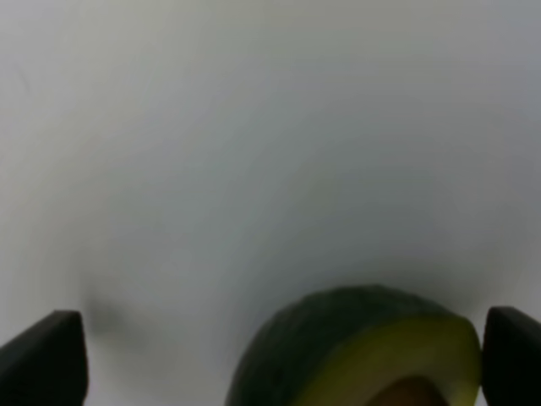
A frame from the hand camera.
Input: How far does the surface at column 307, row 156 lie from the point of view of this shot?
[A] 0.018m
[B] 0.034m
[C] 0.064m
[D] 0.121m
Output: [D] 0.121m
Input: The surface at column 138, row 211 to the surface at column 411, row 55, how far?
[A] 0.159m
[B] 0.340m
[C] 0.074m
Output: [C] 0.074m
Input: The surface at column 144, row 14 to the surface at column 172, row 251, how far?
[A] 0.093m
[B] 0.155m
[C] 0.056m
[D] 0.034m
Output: [C] 0.056m
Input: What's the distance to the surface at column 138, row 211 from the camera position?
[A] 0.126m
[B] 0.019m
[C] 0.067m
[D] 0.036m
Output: [A] 0.126m
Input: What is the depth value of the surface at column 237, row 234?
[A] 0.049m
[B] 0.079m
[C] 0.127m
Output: [C] 0.127m
